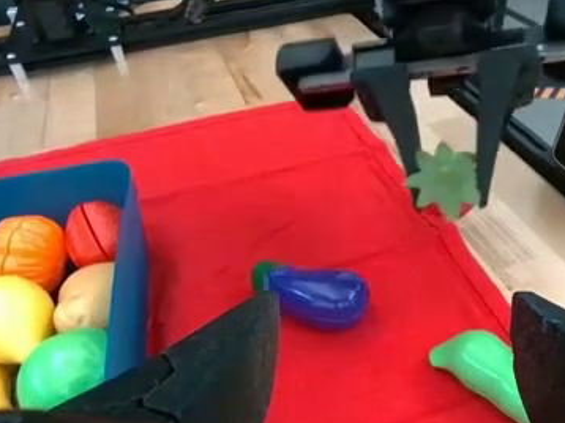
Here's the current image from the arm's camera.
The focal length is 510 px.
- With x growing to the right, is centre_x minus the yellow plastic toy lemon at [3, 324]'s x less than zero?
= no
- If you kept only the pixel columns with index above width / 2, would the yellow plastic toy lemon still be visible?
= no
